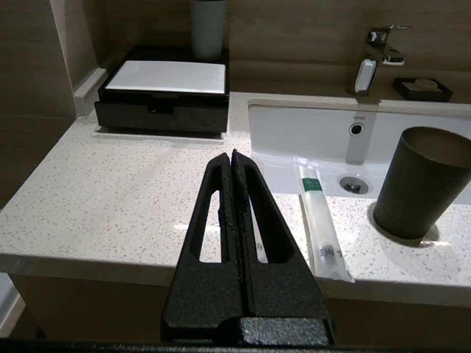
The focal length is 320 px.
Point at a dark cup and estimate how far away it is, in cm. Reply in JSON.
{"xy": [421, 197], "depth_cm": 32.8}
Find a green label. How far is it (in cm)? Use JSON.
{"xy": [312, 183], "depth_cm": 42.7}
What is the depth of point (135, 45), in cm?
71.2
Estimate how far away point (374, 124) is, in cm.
66.7
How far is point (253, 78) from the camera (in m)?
0.729
